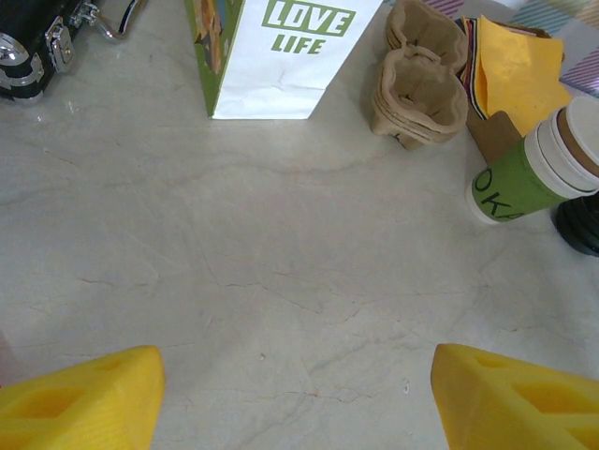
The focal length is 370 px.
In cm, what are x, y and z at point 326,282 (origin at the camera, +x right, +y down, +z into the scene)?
(3.0, 5.2, 34.2)

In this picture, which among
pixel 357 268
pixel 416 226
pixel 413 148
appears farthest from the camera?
pixel 413 148

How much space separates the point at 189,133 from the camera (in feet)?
1.16

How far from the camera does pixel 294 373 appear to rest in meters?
0.30

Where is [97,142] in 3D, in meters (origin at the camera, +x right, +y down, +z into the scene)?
(-0.171, -0.073, 0.318)

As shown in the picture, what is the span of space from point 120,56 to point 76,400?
37.7cm

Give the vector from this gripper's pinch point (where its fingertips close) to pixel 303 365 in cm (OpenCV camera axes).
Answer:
(0.7, 8.1, 21.3)

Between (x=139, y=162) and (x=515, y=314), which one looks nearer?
(x=139, y=162)

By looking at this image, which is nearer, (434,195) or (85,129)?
(85,129)

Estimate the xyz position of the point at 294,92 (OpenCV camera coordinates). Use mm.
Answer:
(0, -131, 359)

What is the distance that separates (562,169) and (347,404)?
289 millimetres

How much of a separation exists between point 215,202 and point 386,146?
0.723 feet

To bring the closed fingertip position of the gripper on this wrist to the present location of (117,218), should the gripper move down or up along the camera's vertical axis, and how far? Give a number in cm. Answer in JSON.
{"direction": "up", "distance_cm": 4.1}

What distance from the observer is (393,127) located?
0.39 meters

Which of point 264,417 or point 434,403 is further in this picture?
point 434,403

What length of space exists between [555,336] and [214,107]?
450 mm

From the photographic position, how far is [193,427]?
262 millimetres

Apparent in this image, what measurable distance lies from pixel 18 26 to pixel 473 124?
50.1 centimetres

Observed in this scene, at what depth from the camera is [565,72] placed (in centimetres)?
67.6

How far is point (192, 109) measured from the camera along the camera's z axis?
0.36 m

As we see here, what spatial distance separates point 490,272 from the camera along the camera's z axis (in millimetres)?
418

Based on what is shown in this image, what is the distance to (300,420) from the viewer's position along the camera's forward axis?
0.947 feet

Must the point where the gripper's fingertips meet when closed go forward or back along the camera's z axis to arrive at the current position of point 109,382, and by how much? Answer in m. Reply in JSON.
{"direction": "back", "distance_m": 0.022}

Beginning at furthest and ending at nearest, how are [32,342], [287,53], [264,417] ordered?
[287,53] > [264,417] > [32,342]

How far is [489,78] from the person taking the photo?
48.9 centimetres

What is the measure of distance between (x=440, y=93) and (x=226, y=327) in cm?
35.7

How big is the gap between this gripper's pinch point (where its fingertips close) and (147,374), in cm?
3.6
